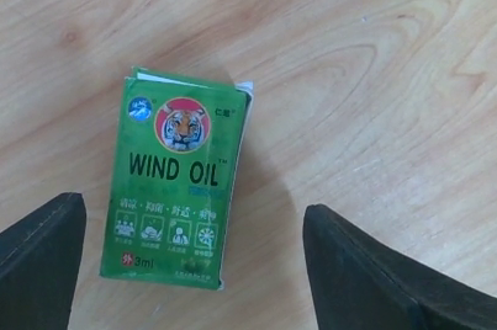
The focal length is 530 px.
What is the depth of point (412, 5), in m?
0.161
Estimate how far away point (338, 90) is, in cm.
16.2
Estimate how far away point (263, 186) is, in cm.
16.4
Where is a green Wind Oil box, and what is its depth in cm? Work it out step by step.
Position in the image: (183, 113)
Opposite edges: (163, 282), (190, 78)
Size in pixels = √((190 - 163)² + (282 - 78)²) = 206 px
Real size ≈ 5.7 cm
Distance = focal length · real size / size in pixels = 530 · 5.7 / 206 = 14.7 cm
